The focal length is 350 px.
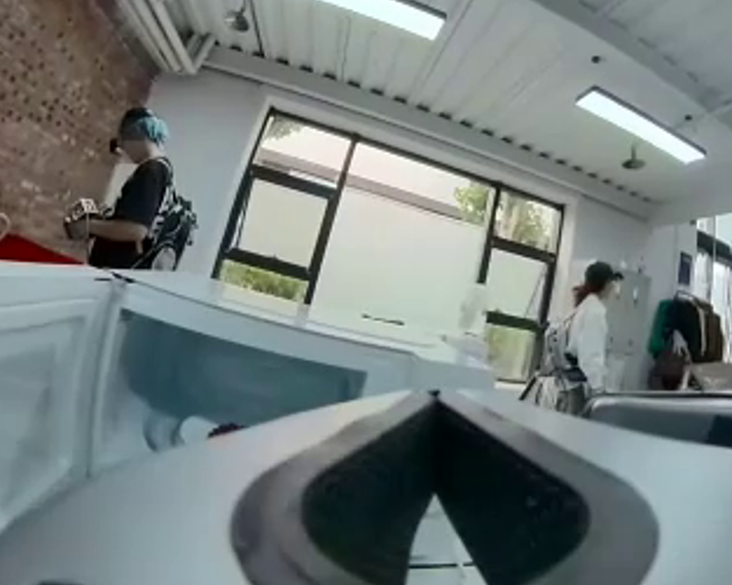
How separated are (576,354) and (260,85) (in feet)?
11.229

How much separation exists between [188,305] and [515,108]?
123.80 inches

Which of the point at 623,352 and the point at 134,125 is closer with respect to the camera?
the point at 134,125

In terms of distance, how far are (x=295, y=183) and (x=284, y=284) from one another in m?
0.969

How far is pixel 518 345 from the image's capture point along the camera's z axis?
12.233 ft

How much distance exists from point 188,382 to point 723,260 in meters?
6.091

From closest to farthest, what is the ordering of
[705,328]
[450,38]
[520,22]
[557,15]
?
[557,15], [520,22], [450,38], [705,328]

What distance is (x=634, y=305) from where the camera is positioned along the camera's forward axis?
10.426ft

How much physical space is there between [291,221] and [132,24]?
2.192m

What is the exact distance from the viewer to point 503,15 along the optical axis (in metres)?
1.639

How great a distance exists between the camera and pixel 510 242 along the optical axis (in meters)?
3.594

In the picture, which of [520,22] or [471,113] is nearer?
[520,22]

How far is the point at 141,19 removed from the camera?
2.013 m

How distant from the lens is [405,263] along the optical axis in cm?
348.8

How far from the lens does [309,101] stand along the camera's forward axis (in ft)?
10.145

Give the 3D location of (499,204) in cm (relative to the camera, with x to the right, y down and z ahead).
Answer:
(144.3, -93.4, 355.0)

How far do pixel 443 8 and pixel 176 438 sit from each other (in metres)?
2.474

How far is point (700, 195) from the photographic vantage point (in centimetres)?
268.2

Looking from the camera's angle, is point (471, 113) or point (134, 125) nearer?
point (134, 125)

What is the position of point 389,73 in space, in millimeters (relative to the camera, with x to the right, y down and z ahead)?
(152, -1875, 2661)

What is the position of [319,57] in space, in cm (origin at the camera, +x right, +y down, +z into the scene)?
(-47.9, -201.9, 266.6)

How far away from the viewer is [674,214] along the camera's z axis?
305.3cm

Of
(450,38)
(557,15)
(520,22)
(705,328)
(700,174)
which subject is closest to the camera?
(557,15)
